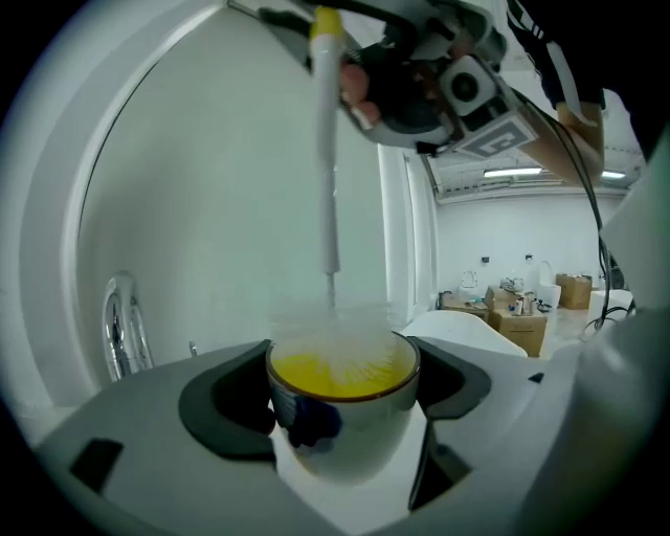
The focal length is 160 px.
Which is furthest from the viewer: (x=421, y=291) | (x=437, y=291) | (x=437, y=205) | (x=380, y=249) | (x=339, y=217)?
(x=437, y=205)

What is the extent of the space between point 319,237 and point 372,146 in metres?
1.078

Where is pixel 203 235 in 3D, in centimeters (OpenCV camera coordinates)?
(-33.8, -7.9, 33.3)

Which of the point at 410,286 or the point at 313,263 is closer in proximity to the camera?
the point at 313,263

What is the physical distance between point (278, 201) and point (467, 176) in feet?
12.954

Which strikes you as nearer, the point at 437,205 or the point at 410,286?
the point at 410,286

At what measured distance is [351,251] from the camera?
84.0 cm

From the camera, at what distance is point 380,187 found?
1.204 m

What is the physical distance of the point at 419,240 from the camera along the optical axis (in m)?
2.023

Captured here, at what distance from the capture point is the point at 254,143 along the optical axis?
1.380 ft

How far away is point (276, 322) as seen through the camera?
19.29 inches

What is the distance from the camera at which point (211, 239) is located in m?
0.350

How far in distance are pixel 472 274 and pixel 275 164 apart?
4.109 metres

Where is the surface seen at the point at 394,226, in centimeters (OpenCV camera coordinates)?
(47.0, -31.7, 121.8)

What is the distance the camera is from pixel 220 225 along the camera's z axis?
1.200 feet

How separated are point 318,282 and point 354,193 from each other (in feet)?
1.889

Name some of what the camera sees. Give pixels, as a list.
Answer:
- white bristles (340,340)

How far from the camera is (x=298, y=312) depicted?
22.10 inches
